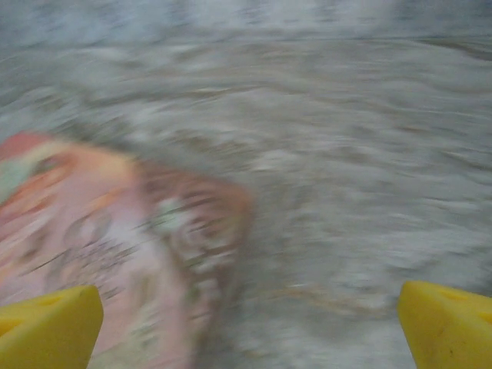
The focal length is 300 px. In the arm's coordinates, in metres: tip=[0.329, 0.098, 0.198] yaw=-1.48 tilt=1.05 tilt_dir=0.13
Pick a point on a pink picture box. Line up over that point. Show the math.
Pink picture box: pixel (116, 223)
Going straight down, the gripper lands at: (269, 355)
Error right in the picture ~ -0.106 m
Error up in the picture ~ 0.082 m
Picture right, in the arm's axes = (cos(yaw), sin(yaw)) = (cos(-1.48), sin(-1.48)) = (0.091, -0.996)
Picture up, in the arm's axes = (-sin(yaw), cos(yaw)) = (0.996, 0.091)
Move = error right * picture right + error up * picture up = -0.106 * (0.091, -0.996) + 0.082 * (0.996, 0.091) = (0.072, 0.113) m
New position = tip + move = (0.329, 0.098) + (0.072, 0.113) = (0.401, 0.211) m
Length of the move = sqrt(0.072**2 + 0.113**2) = 0.134 m
Lined up already (within 0.02 m)? 0.134 >= 0.02, so no
